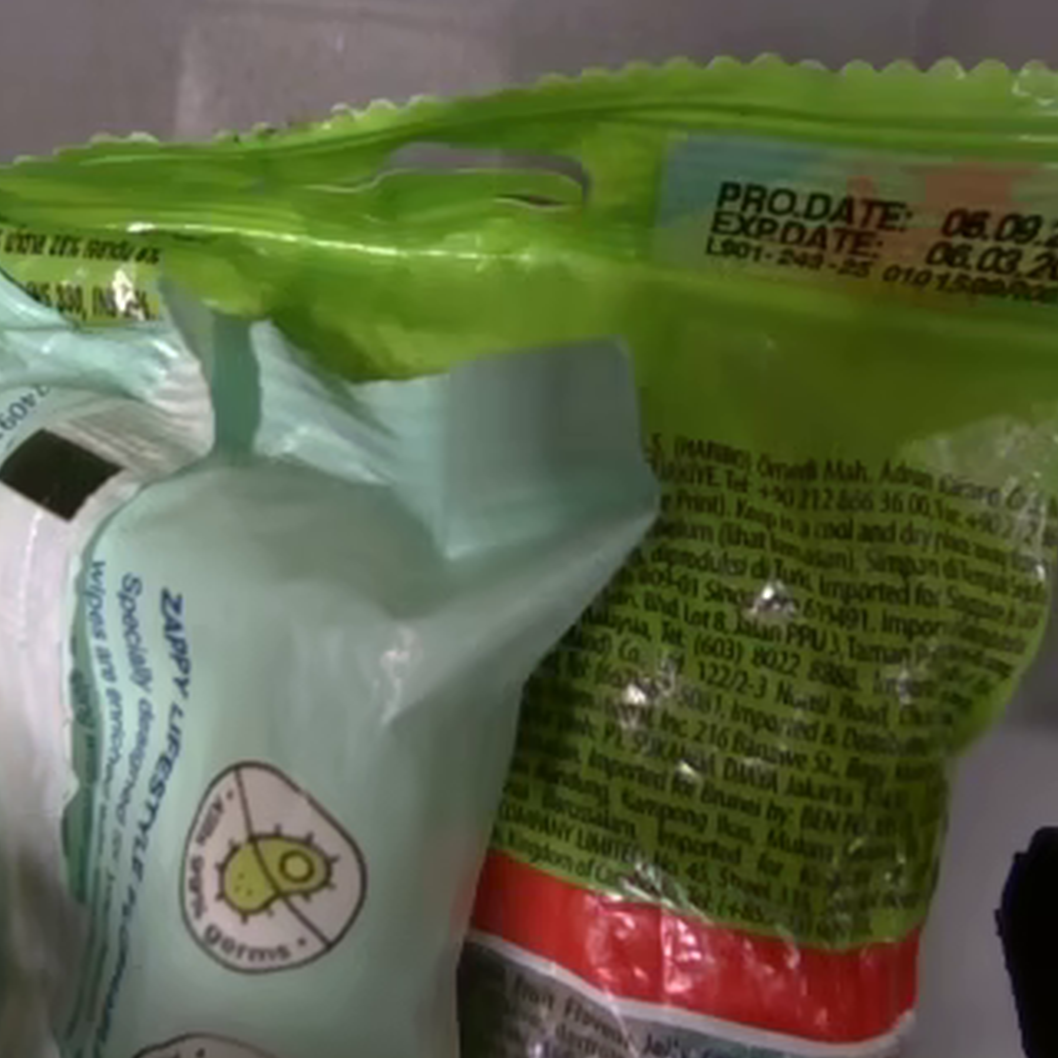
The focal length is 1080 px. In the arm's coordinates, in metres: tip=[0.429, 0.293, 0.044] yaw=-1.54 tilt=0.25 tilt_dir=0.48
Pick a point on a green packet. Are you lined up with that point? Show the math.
Green packet: at (907, 259)
Where the gripper would land: (468, 888)
Gap right in the picture: about 0.034 m
Gap up in the picture: about 0.055 m
Picture right, in the arm's axes = (cos(yaw), sin(yaw)) = (cos(-1.54), sin(-1.54)) = (0.031, -1.000)
Picture up, in the arm's axes = (-sin(yaw), cos(yaw)) = (1.000, 0.031)
Move = gap right * picture right + gap up * picture up = 0.034 * (0.031, -1.000) + 0.055 * (1.000, 0.031) = (0.056, -0.032) m
Goal = tip + move = (0.429, 0.293) + (0.056, -0.032) = (0.485, 0.261) m
Distance to move = sqrt(0.056^2 + (-0.032)^2) = 0.064 m
Lined up (within 0.02 m)? 0.064 >= 0.02, so no
